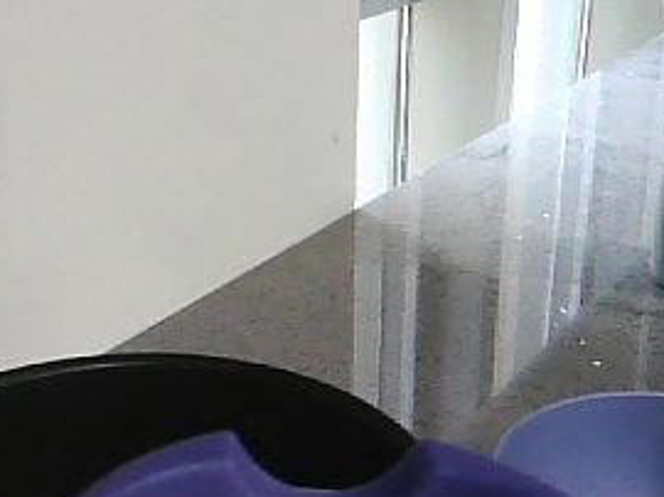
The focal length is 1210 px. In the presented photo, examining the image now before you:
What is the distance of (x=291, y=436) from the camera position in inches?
13.78

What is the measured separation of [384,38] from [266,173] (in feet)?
3.01

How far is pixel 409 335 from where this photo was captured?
2.370ft

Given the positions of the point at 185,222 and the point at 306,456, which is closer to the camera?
the point at 306,456

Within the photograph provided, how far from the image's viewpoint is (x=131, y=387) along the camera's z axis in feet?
1.24

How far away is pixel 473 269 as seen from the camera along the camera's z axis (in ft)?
2.69

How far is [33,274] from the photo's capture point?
0.63 meters

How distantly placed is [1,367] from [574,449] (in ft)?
0.96

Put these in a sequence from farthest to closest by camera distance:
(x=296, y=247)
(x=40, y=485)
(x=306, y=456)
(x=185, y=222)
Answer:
1. (x=296, y=247)
2. (x=185, y=222)
3. (x=40, y=485)
4. (x=306, y=456)

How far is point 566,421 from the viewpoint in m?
0.52

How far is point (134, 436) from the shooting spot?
15.03 inches

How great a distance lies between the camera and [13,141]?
0.60 metres

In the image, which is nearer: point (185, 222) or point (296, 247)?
point (185, 222)

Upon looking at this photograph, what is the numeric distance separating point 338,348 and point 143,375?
0.33m

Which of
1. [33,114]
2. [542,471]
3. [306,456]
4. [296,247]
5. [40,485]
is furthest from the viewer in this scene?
[296,247]

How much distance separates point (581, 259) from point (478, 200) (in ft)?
0.43

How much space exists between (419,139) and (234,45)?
105.8 cm

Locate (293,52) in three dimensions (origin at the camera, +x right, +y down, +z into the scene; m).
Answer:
(-0.025, -0.128, 0.801)

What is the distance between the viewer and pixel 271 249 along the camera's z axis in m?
0.83

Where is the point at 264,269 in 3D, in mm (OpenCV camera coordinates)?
(-45, 14, 809)

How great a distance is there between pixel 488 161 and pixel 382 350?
376 millimetres

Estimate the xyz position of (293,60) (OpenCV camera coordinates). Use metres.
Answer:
(-0.025, -0.124, 0.803)

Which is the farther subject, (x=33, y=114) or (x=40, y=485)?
(x=33, y=114)
